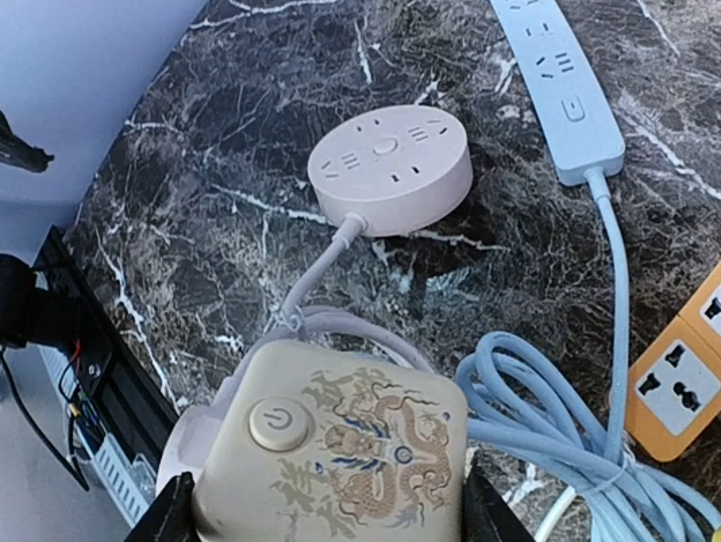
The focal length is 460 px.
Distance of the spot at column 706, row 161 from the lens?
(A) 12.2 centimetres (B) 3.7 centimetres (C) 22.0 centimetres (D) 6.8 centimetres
(C)
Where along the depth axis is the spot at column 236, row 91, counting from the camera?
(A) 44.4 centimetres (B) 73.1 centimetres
(A)
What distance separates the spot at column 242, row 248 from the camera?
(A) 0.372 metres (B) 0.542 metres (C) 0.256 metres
(A)
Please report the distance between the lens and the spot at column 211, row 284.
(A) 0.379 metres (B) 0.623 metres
(A)
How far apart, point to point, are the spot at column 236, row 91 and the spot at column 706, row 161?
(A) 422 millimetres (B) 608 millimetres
(A)
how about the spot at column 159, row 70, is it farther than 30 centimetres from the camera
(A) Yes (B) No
(A)
